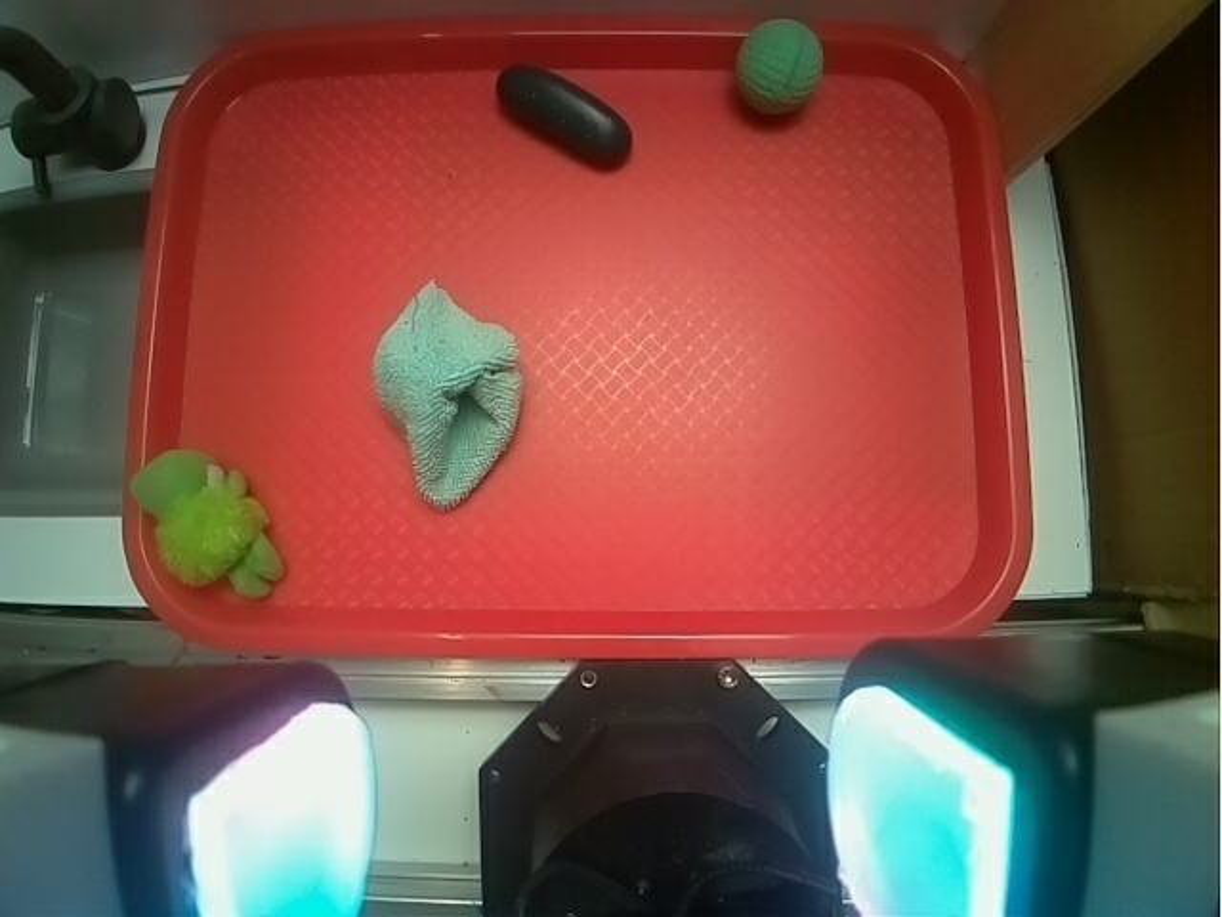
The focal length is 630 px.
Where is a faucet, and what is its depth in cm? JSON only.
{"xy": [67, 106], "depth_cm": 28.2}
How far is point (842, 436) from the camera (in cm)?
28.9
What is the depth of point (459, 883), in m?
0.275
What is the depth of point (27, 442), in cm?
30.9
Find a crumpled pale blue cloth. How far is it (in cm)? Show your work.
Position in the image: (453, 392)
Edges: (378, 345), (507, 448)
Size in the image = sqrt((507 - 378)^2 + (448 - 345)^2) = 165 px
True size: about 6.9 cm
Depth = focal length * true size / size in the image = 630 * 6.9 / 165 = 26.3 cm
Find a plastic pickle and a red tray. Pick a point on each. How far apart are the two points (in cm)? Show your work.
Plastic pickle: at (564, 117), depth: about 29.1 cm
Red tray: at (993, 342), depth: about 28.0 cm
Difference across the image: about 22.5 cm
Depth difference = 29.1 - 28.0 = 1.1 cm
Distance = sqrt(difference across the image^2 + depth difference^2) = sqrt(22.5^2 + 1.1^2) = 22.5 cm
